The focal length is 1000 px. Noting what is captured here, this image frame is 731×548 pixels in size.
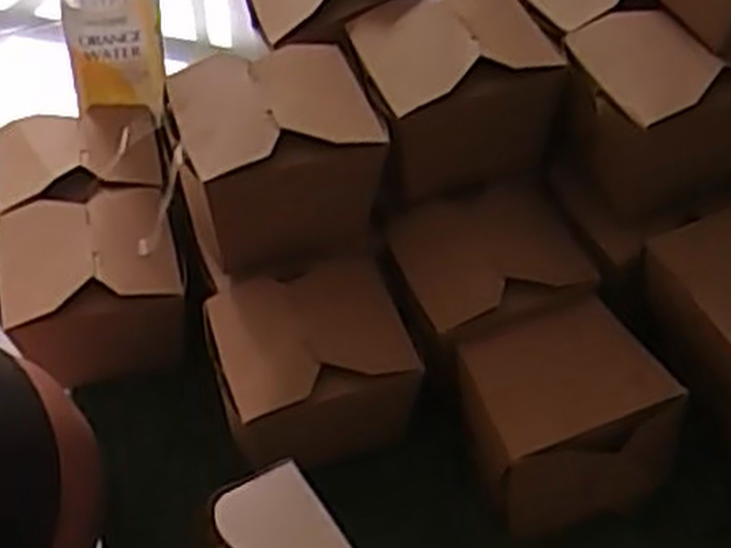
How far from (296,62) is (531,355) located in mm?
199

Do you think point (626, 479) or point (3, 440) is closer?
point (3, 440)

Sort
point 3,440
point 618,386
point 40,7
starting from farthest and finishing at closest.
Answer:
point 40,7 > point 618,386 > point 3,440

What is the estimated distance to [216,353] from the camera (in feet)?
1.708

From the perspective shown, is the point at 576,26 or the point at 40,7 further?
the point at 40,7

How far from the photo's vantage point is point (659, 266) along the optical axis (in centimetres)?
53.4

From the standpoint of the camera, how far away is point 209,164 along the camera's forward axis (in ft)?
1.553

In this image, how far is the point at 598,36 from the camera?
21.09 inches

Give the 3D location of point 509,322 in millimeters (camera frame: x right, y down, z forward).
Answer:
(77, 26, 539)

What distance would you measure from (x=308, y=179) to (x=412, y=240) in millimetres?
95

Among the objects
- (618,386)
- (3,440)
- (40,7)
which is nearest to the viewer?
(3,440)

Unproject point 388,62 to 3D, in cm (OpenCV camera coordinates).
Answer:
(1.2, -11.5, 53.9)

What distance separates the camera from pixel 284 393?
1.633ft

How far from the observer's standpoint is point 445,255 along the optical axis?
22.98 inches

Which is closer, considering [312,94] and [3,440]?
[3,440]

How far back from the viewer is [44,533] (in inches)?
18.15

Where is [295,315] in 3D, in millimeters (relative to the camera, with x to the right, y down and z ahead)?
(-37, 22, 520)

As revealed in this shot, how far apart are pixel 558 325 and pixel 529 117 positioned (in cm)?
11.4

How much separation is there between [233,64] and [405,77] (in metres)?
0.091

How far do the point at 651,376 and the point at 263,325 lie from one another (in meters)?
0.199

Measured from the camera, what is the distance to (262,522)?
0.321m

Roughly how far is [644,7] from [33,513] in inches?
15.85

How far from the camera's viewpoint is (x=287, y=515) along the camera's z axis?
1.058 ft
